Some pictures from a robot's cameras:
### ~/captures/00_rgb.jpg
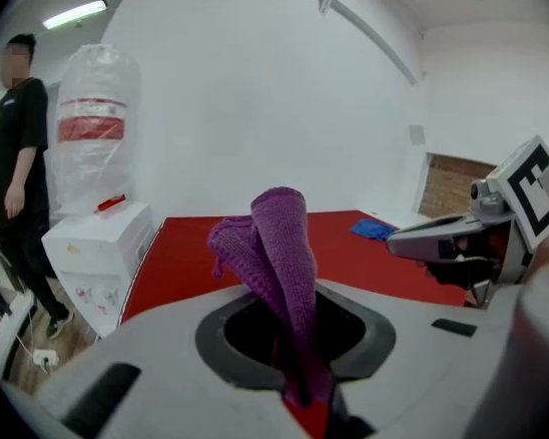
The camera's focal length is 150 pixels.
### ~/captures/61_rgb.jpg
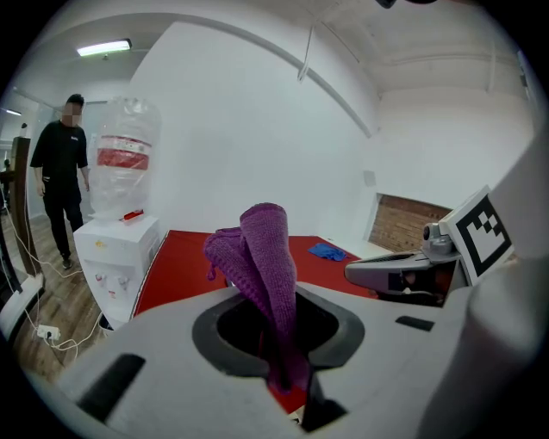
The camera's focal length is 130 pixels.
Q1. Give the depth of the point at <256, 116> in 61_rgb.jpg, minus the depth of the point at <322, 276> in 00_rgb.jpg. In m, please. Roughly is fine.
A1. 0.28 metres

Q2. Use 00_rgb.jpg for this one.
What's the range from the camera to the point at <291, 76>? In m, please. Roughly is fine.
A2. 0.53 metres

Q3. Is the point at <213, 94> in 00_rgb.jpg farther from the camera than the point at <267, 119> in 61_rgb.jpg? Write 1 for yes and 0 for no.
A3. 0

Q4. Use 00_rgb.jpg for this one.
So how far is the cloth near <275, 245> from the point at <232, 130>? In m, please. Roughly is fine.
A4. 0.64 metres

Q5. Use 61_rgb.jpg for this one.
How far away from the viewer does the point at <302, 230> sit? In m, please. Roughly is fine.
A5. 1.13 metres

